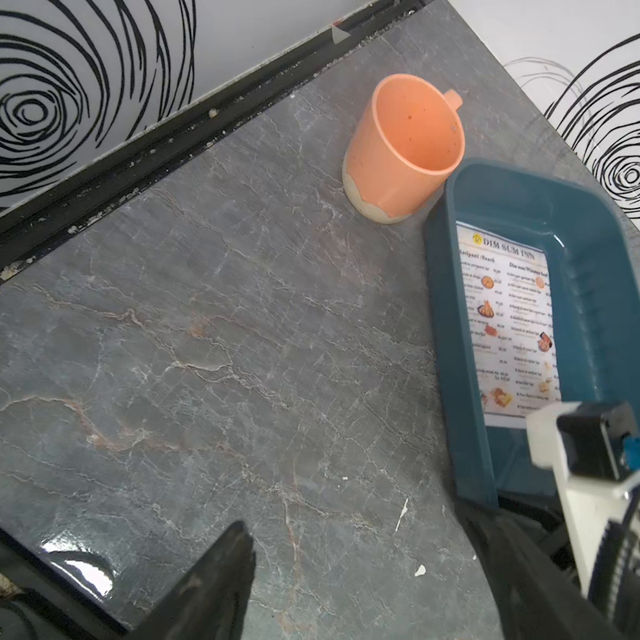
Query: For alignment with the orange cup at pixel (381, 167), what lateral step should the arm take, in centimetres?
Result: 1.0 centimeters right
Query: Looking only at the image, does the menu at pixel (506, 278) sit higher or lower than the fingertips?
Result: higher
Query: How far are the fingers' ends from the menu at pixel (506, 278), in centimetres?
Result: roughly 36.6 centimeters
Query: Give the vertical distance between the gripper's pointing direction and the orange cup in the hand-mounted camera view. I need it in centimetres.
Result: 6.2 centimeters up
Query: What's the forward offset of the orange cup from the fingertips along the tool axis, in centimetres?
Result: roughly 25.4 centimeters
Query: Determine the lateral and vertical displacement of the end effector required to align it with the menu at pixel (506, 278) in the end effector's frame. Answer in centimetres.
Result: 15.7 centimeters right / 5.4 centimeters down
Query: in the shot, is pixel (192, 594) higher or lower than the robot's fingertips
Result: lower
